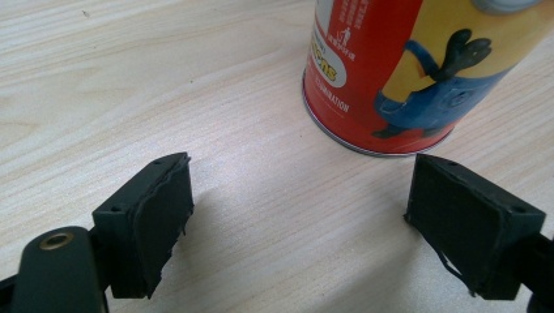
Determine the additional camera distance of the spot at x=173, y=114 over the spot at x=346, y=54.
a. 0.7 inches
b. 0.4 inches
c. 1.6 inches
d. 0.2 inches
c
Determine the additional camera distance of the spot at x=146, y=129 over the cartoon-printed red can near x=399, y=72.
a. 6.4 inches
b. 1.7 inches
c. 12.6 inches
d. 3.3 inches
b
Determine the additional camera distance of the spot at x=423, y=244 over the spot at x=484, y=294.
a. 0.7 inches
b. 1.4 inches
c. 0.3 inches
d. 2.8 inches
b
